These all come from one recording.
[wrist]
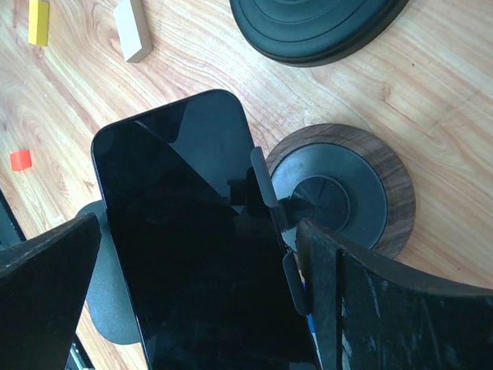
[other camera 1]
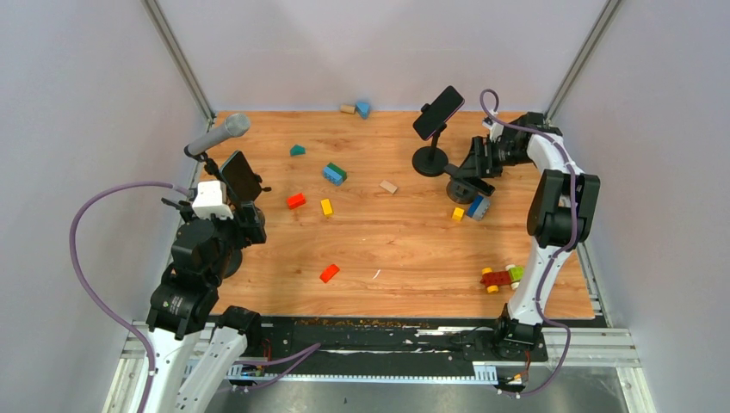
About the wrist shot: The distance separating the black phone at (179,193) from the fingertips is 0.018 m.
